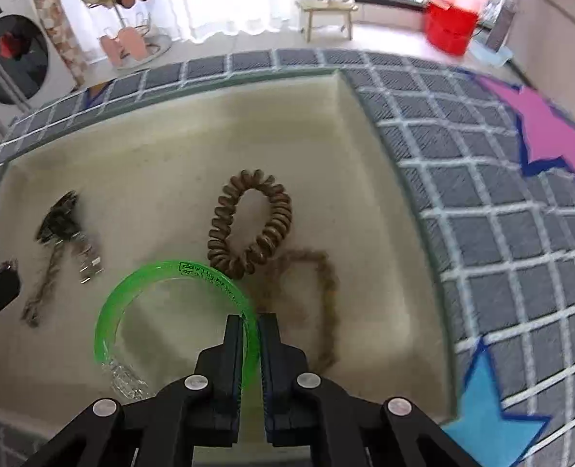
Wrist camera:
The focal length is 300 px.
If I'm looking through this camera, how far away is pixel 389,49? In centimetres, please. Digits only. 126.8
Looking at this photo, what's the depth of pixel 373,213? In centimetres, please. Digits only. 16.4
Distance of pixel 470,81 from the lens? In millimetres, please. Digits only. 236
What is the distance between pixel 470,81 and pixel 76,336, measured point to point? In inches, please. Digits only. 15.6
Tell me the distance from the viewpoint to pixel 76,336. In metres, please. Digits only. 0.130
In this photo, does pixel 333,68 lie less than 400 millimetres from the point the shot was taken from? Yes
